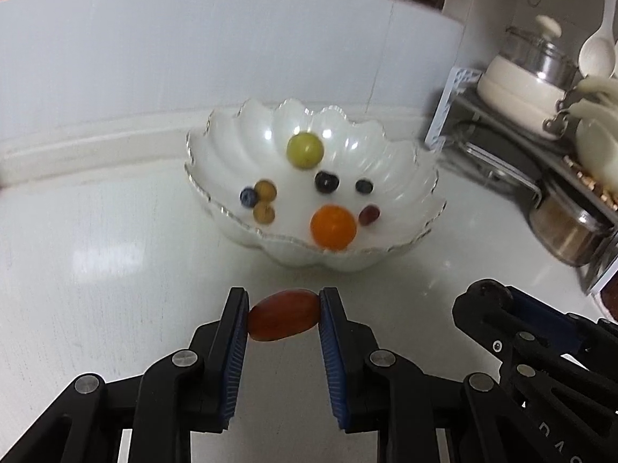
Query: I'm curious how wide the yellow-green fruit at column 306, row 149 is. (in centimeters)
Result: 4.7 centimeters
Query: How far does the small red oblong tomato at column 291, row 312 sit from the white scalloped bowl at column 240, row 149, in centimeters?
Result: 32.7 centimeters
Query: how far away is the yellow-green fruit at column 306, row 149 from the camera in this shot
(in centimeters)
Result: 41.0 centimeters
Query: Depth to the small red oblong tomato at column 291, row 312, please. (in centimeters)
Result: 11.6 centimeters
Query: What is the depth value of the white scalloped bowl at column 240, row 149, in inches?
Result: 16.4 inches
